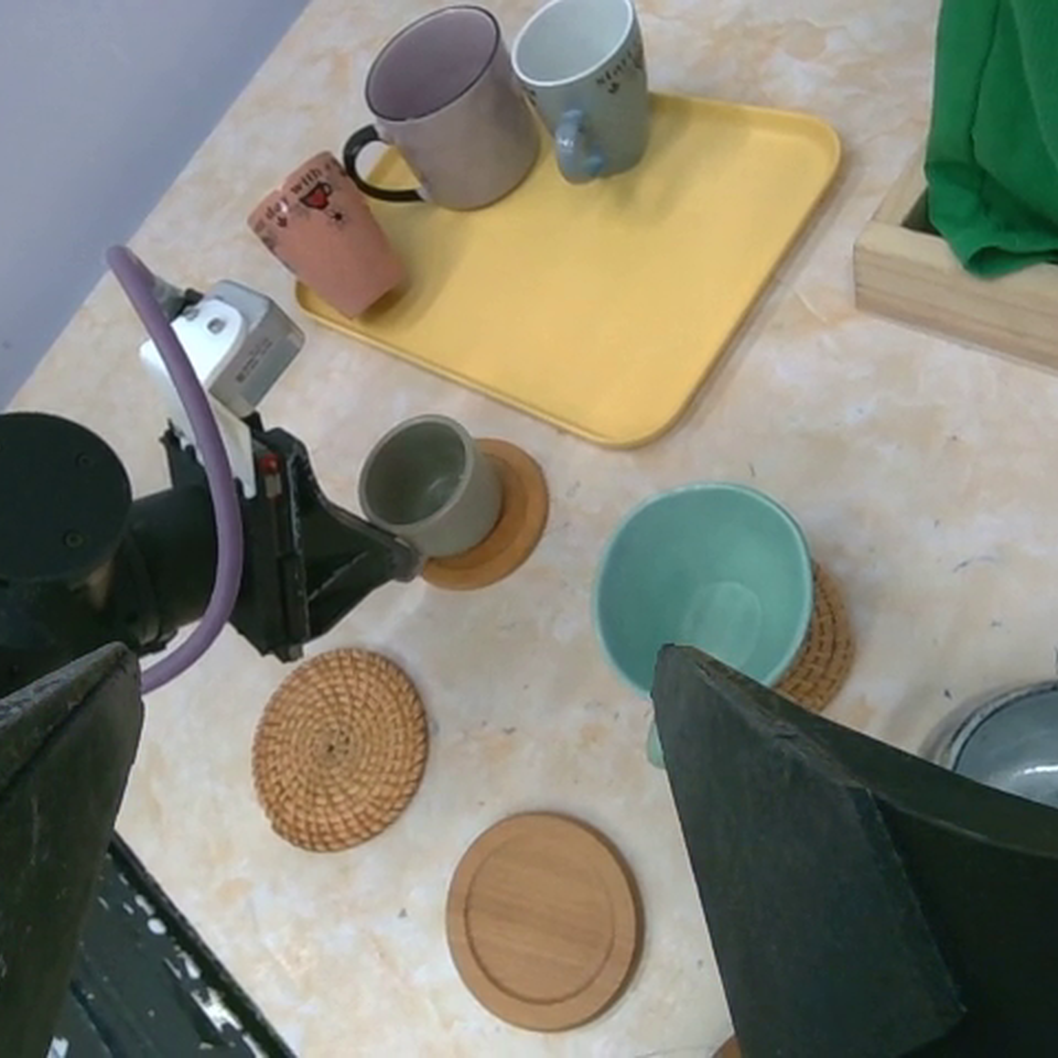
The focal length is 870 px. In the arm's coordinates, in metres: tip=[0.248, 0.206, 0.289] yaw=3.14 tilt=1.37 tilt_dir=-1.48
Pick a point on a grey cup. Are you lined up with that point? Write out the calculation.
Grey cup: at (1052, 757)
Where the gripper would land if lowered vertically: (683, 850)
Offset right in the picture: about 0.140 m
Offset up in the picture: about 0.021 m
Picture right, in the arm's axes = (cos(yaw), sin(yaw)) = (cos(3.14), sin(3.14)) = (-1.000, 0.002)
Picture up, in the arm's axes = (-sin(yaw), cos(yaw)) = (-0.002, -1.000)
Move = offset right * picture right + offset up * picture up = 0.140 * (-1.000, 0.002) + 0.021 * (-0.002, -1.000) = (-0.140, -0.021) m
Goal = tip + move = (0.248, 0.206) + (-0.140, -0.021) = (0.108, 0.185) m
Length of the move = sqrt((-0.140)^2 + (-0.021)^2) = 0.142 m
Lined up (within 0.02 m)? 0.142 >= 0.02, so no
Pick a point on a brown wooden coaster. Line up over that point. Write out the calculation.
Brown wooden coaster: at (516, 523)
Where the gripper would land if lowered vertically: (683, 850)
Offset right in the picture: about -0.062 m
Offset up in the picture: about 0.169 m
Picture right, in the arm's axes = (cos(yaw), sin(yaw)) = (cos(3.14), sin(3.14)) = (-1.000, 0.002)
Picture up, in the arm's axes = (-sin(yaw), cos(yaw)) = (-0.002, -1.000)
Move = offset right * picture right + offset up * picture up = -0.062 * (-1.000, 0.002) + 0.169 * (-0.002, -1.000) = (0.062, -0.169) m
Goal = tip + move = (0.248, 0.206) + (0.062, -0.169) = (0.310, 0.037) m
Length of the move = sqrt(0.062^2 + (-0.169)^2) = 0.180 m
Lined up before moving (within 0.02 m)? 0.180 >= 0.02, so no
